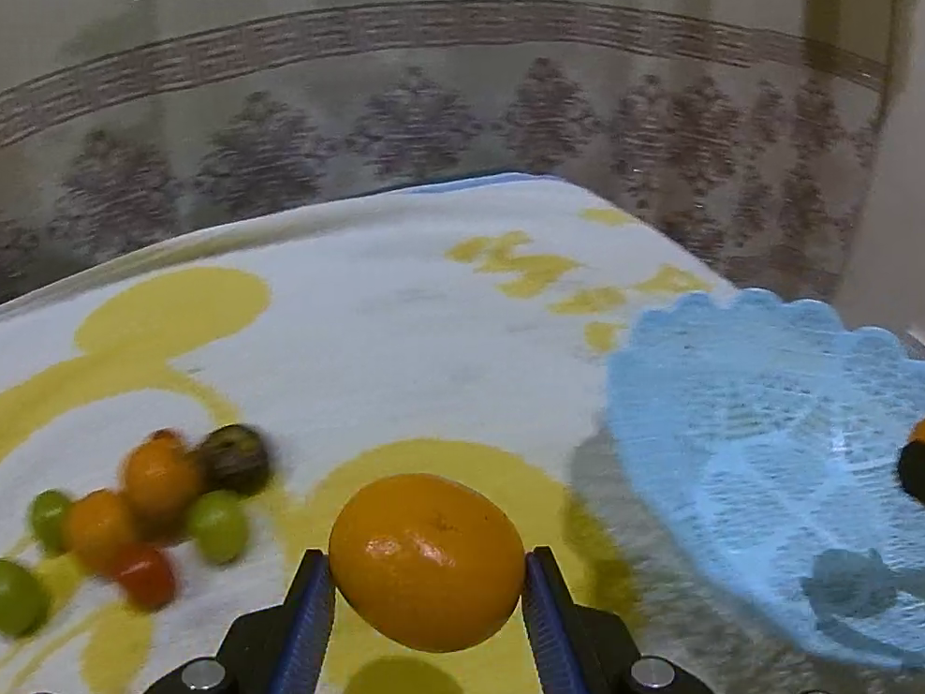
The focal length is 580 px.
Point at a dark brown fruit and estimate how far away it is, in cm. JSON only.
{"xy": [233, 455], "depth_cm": 25.7}
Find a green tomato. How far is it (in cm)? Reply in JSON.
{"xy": [9, 595], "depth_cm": 19.5}
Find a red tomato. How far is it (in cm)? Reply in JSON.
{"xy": [144, 569], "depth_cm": 21.1}
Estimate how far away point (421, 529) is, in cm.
11.1
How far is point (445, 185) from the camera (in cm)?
53.6
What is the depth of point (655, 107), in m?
0.495
